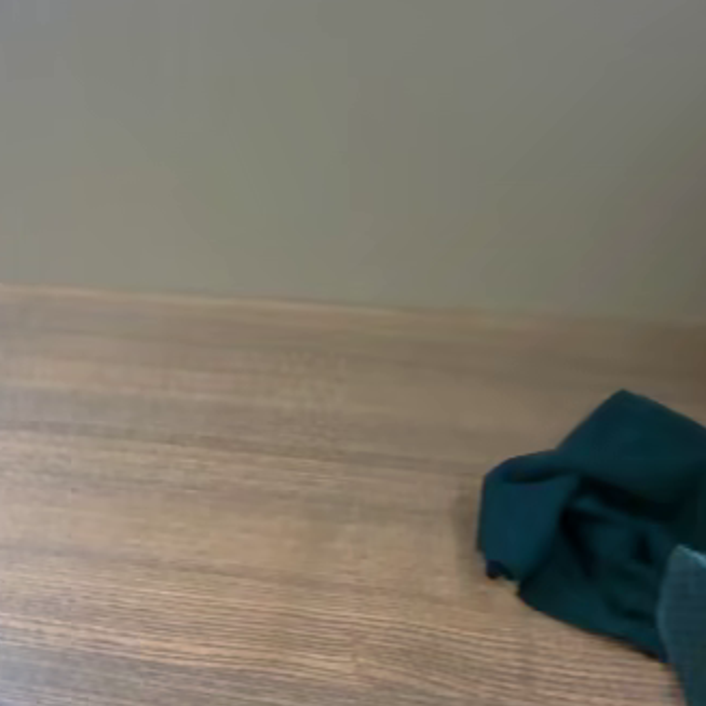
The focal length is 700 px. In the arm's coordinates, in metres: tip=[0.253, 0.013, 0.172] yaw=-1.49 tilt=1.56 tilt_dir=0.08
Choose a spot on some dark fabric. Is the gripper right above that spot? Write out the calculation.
Dark fabric: at (646, 486)
Going straight down, the gripper lands: below the picture
Error right in the picture ≈ 0.149 m
Error up in the picture ≈ 0.200 m
Picture right, in the arm's axes = (cos(yaw), sin(yaw)) = (cos(-1.49), sin(-1.49)) = (0.081, -0.997)
Picture up, in the arm's axes = (-sin(yaw), cos(yaw)) = (0.997, 0.081)
Move = error right × picture right + error up × picture up = 0.149 × (0.081, -0.997) + 0.200 × (0.997, 0.081) = (0.211, -0.132) m
New position = tip + move = (0.253, 0.013) + (0.211, -0.132) = (0.464, -0.119) m
Distance to move = √(0.211² + (-0.132)²) = 0.249 m
Lined up (within 0.02 m)? 0.249 ≥ 0.02, so no
